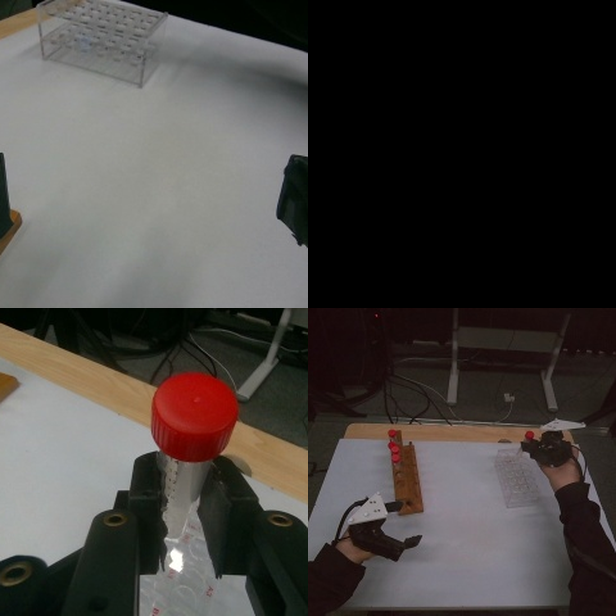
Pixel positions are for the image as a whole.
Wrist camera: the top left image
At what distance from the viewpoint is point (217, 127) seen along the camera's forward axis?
33.6 cm

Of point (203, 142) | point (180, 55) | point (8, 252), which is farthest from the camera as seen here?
point (180, 55)

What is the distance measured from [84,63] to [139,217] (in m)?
0.254

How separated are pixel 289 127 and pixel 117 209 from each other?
23.8 centimetres

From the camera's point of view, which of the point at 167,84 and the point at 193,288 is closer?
the point at 193,288

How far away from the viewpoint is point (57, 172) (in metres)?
0.252

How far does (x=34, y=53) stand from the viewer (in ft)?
1.310

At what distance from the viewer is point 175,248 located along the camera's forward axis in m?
0.220

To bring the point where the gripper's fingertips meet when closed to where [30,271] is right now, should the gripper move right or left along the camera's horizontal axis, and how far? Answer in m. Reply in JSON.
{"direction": "left", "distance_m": 0.082}

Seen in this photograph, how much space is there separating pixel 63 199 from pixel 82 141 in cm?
7.5

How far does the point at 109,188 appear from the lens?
25.0cm

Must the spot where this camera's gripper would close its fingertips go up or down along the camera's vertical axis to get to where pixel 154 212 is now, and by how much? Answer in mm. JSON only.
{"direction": "down", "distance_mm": 42}

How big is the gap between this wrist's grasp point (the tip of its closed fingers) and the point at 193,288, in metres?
0.127

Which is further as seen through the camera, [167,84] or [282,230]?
[167,84]

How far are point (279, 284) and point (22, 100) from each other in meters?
0.312

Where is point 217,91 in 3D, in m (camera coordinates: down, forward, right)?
(-0.084, 0.392, 0.084)

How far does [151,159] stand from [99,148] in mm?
55

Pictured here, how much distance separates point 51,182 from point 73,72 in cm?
19.5

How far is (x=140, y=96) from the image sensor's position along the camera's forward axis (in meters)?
0.358

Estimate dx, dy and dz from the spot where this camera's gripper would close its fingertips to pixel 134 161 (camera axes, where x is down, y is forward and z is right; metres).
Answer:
(-0.001, 0.165, -0.015)

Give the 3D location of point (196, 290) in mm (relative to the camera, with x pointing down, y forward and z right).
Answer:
(96, 200, 29)

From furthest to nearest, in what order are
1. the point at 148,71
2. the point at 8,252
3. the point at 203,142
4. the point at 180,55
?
the point at 180,55 > the point at 148,71 > the point at 203,142 > the point at 8,252

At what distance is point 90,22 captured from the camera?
336 mm

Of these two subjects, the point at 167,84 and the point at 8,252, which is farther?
the point at 167,84

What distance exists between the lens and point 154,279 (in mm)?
201

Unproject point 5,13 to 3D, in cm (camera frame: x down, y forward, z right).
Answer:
(-104.5, 193.2, -109.6)

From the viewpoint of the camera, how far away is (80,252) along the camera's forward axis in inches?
8.04
